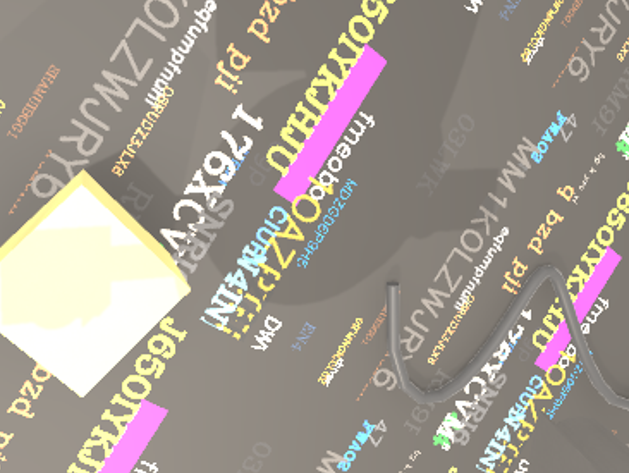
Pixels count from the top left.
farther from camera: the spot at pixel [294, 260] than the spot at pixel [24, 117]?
yes
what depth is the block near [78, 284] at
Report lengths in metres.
0.140 m
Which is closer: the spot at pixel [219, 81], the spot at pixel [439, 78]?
the spot at pixel [219, 81]
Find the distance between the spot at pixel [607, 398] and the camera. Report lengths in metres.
0.306 m
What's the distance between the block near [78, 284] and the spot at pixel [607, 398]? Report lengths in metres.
0.283 m
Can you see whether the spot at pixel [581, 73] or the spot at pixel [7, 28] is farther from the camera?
the spot at pixel [581, 73]
